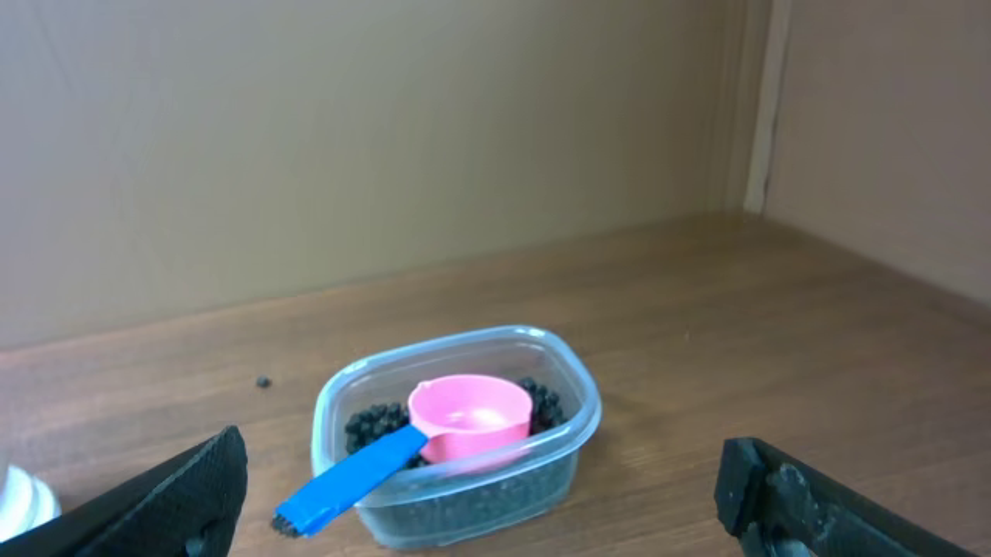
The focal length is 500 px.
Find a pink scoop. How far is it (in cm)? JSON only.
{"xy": [469, 409], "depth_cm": 32.1}
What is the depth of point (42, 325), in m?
0.555
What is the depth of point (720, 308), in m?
0.486
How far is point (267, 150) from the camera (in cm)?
54.3
